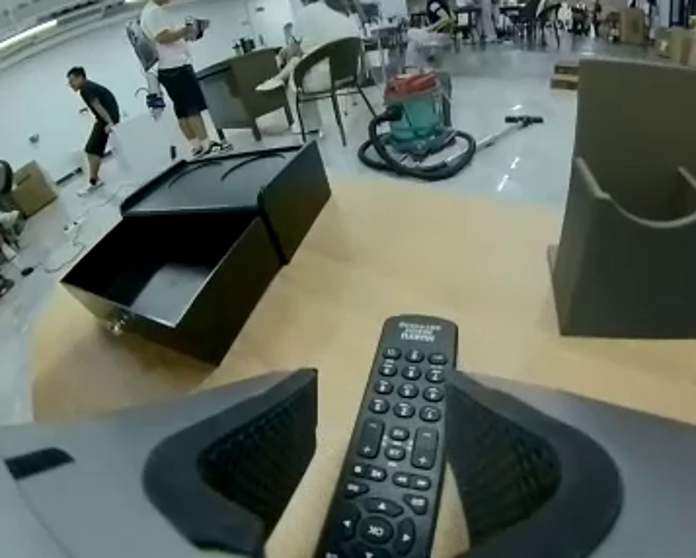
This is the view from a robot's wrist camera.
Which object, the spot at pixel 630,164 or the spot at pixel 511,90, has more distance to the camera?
The spot at pixel 511,90 is farther.
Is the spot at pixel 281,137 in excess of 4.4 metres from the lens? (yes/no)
no
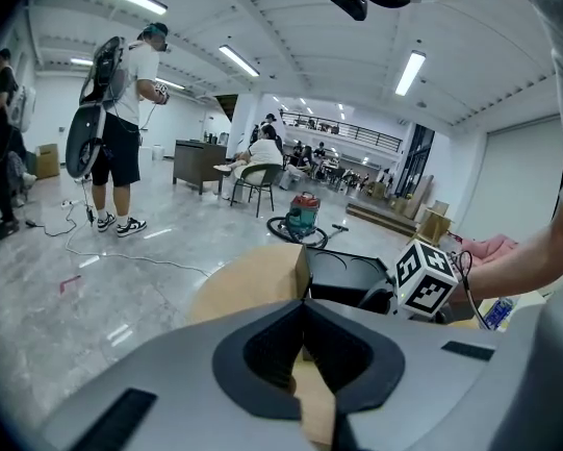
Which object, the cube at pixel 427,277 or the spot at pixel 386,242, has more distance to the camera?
The spot at pixel 386,242 is farther.
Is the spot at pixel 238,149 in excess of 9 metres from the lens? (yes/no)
no
